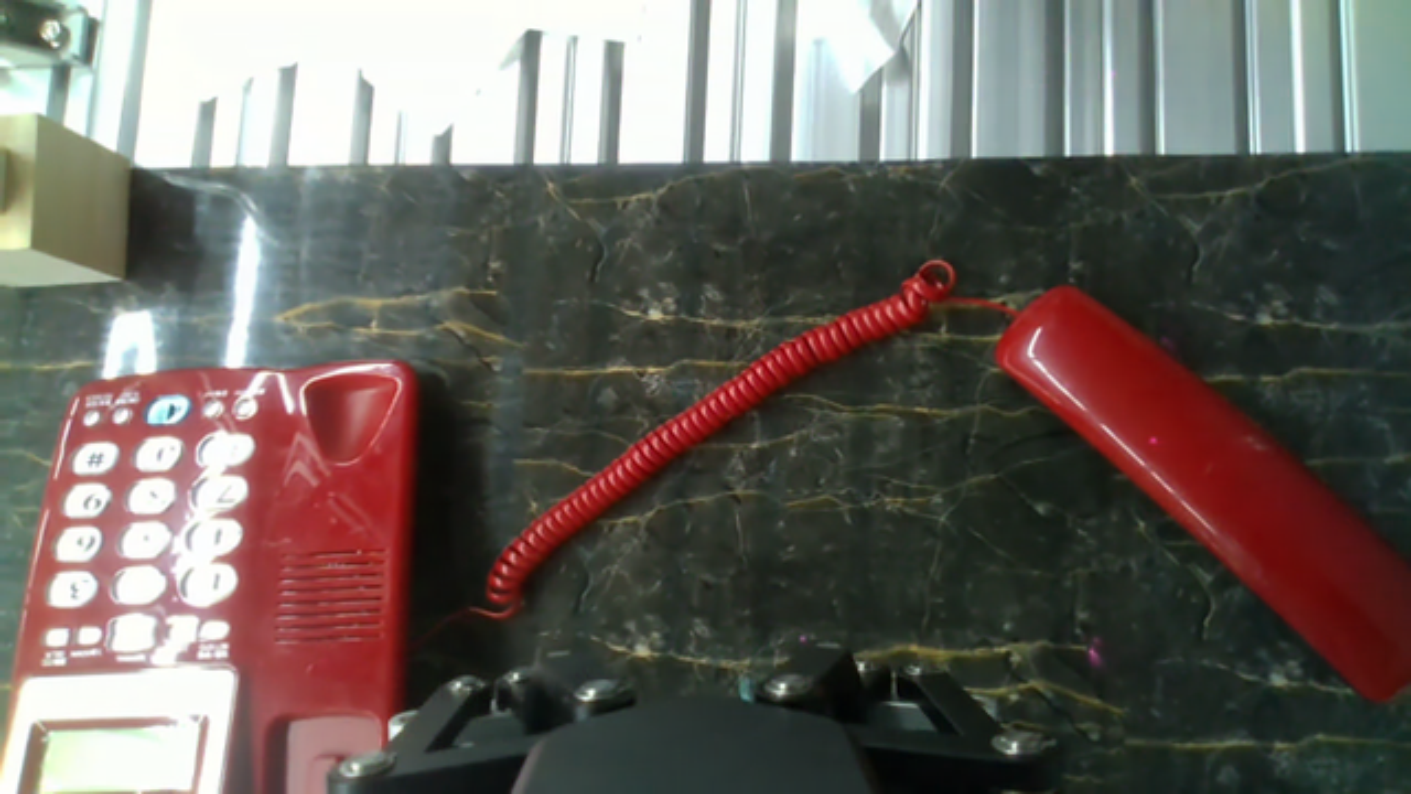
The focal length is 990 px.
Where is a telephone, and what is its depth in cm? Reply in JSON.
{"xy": [212, 627], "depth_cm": 40.3}
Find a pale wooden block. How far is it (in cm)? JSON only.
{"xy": [67, 177], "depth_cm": 44.2}
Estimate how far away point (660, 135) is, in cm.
46.2
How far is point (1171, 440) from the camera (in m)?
0.384
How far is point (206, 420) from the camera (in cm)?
43.3
